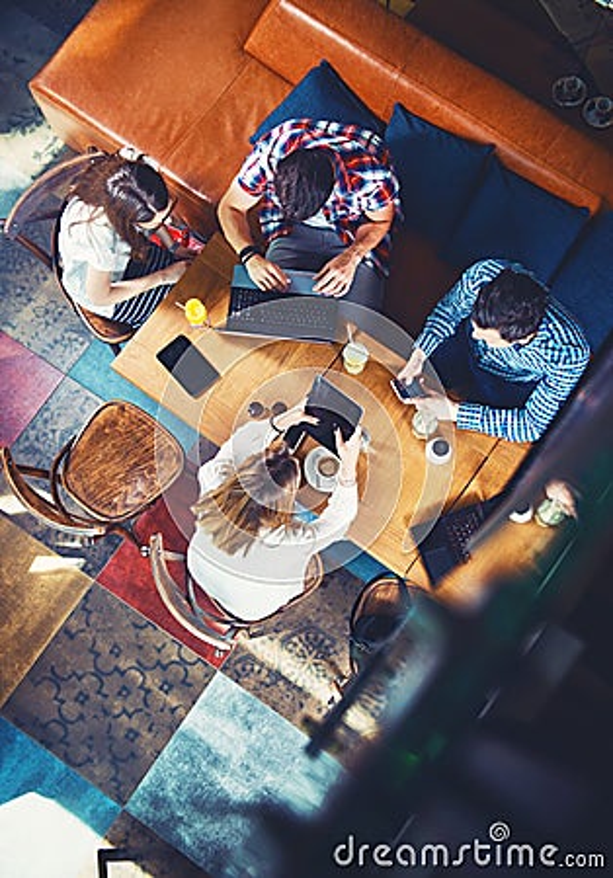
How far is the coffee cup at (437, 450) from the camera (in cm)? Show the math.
Edge pixels: (438, 435), (438, 465)
True span ≈ 9.5 cm
Apparent span = 465 - 435 = 30 px
Focal length ≈ 850 px
Depth = focal length × true span / apparent span = 850 × 9.5 / 30 = 269.2 cm
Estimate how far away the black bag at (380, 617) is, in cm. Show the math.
Edge pixels: (405, 580), (350, 671)
True span ≈ 36.4 cm
Apparent span = √((405 - 350)² + (671 - 580)²) = 106 px
Depth = focal length × true span / apparent span = 850 × 36.4 / 106 = 291.9 cm
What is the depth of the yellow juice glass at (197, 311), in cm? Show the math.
Edge pixels: (196, 298), (196, 327)
True span ≈ 9.5 cm
Apparent span = 327 - 298 = 29 px
Depth = focal length × true span / apparent span = 850 × 9.5 / 29 = 278.4 cm
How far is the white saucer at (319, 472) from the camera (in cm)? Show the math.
Edge pixels: (320, 446), (320, 493)
True span ≈ 14.9 cm
Apparent span = 493 - 446 = 47 px
Depth = focal length × true span / apparent span = 850 × 14.9 / 47 = 269.5 cm
